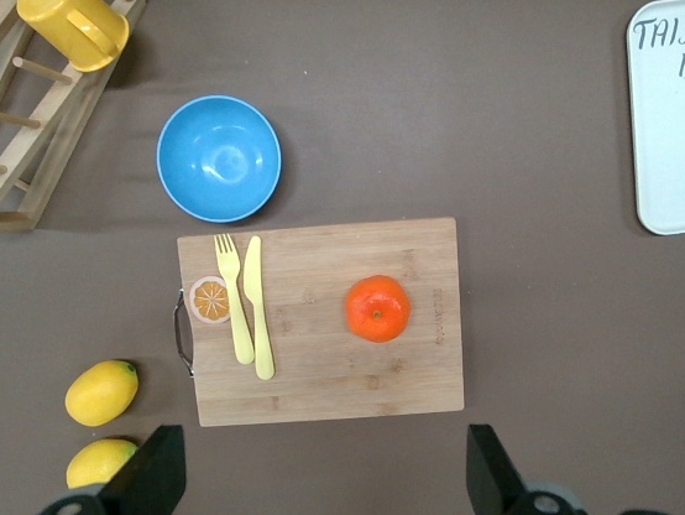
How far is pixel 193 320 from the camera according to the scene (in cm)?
57.7

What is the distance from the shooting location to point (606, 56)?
0.537 m

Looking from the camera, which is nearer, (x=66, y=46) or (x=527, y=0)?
(x=66, y=46)

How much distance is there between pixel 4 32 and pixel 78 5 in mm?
144

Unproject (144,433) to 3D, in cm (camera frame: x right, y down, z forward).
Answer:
(-25.2, 22.4, 61.4)

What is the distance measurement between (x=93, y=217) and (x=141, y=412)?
9.85 inches

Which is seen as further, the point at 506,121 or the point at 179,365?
the point at 179,365

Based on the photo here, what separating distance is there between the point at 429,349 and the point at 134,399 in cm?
37.4

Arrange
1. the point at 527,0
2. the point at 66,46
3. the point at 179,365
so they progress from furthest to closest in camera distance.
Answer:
the point at 179,365 > the point at 527,0 > the point at 66,46

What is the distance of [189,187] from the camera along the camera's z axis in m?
0.543

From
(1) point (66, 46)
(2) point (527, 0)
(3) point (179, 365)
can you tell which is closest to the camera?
(1) point (66, 46)

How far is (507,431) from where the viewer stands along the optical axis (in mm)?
597

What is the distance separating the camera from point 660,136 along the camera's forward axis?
1.784 ft

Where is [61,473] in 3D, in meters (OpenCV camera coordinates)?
(-0.361, 0.278, 0.625)

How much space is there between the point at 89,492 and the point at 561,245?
22.05 inches

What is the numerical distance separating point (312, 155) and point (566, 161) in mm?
300

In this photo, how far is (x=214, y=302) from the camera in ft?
1.877

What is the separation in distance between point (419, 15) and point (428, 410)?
1.527 feet

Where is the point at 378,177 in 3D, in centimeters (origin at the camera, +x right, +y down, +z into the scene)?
(4.3, -9.4, 56.5)

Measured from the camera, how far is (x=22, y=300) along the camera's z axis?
0.599 meters

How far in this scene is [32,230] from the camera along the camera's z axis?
0.587m

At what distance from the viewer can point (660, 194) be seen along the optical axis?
55.1cm

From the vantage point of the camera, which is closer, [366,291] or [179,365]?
[366,291]
